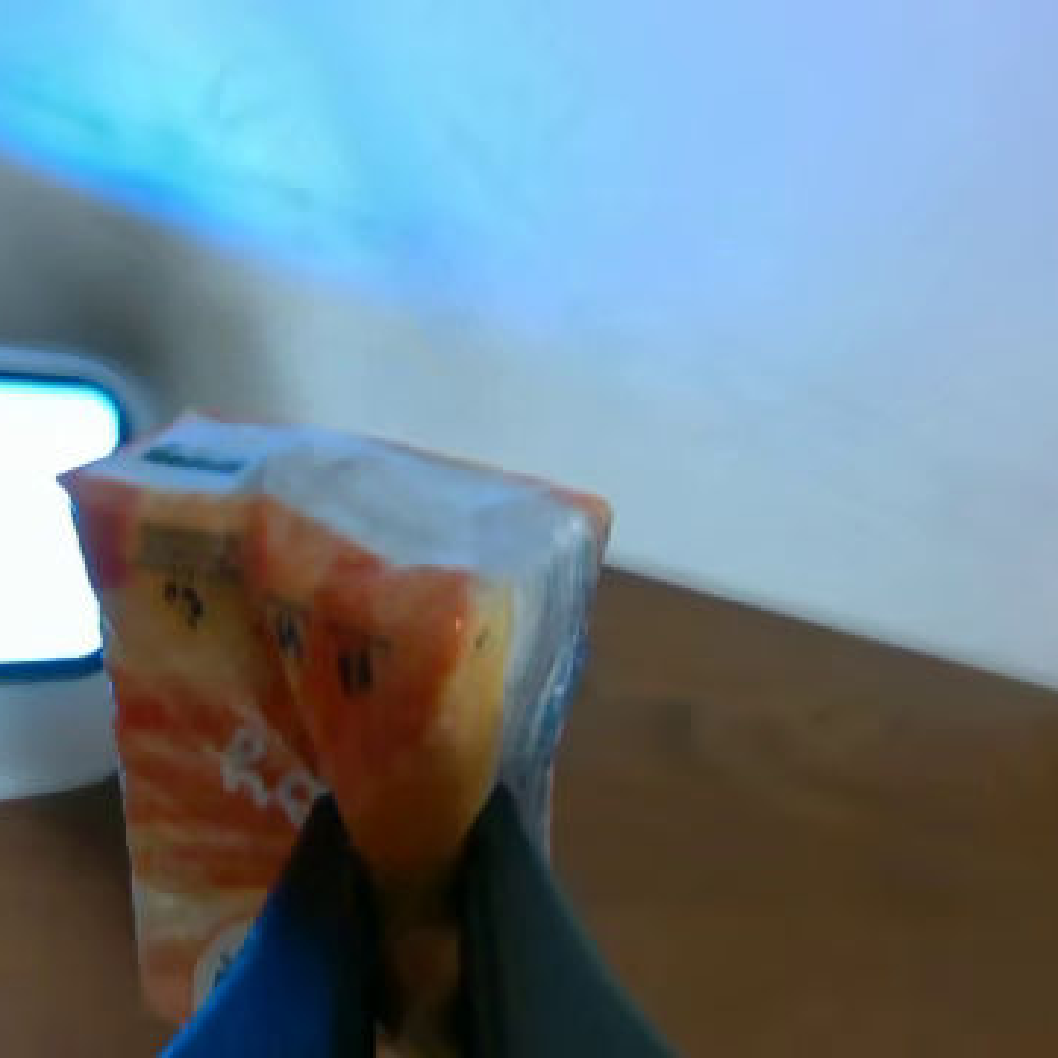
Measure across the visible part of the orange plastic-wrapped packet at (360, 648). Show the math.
Physical size ≈ 4.9 cm
Endpoints: (327, 432), (401, 906)
Size in pixels = √((401 − 327)² + (906 − 432)²) = 480 px
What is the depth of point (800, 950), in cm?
45.8
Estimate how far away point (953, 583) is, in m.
0.52
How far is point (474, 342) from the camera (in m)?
0.33
